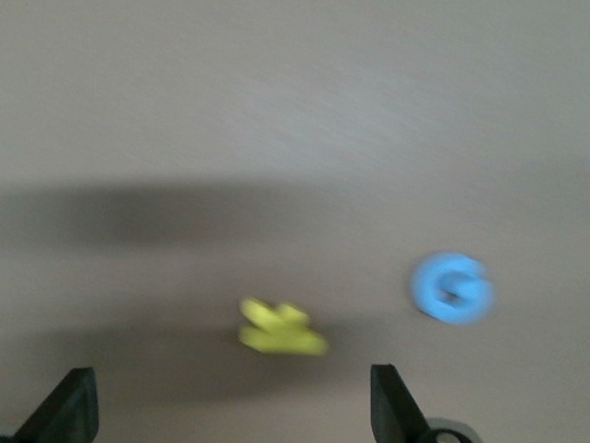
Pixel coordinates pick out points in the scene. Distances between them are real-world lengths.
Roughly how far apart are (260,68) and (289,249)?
8.4cm

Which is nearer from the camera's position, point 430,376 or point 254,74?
point 254,74

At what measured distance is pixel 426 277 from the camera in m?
0.224

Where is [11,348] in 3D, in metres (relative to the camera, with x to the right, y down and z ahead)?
(-0.133, 0.060, 0.211)

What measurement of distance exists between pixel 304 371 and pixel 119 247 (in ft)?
0.345

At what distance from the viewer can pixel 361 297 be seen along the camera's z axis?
22.5cm

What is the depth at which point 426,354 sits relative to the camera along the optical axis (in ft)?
0.762

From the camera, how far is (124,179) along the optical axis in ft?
0.680

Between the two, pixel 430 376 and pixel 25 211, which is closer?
pixel 25 211

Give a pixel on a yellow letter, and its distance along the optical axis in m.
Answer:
[282,328], 0.216 m

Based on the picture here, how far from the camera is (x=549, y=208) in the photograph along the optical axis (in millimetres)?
229

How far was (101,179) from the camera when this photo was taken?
0.677ft

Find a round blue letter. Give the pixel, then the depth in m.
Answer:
(453,287), 0.226 m

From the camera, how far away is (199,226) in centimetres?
21.4

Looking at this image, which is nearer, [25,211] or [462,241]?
[25,211]

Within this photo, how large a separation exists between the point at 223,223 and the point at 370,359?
9.6 centimetres

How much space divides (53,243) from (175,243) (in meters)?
0.056

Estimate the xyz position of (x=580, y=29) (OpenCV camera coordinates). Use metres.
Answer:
(0.132, -0.089, 0.219)

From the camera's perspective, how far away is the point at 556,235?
232mm
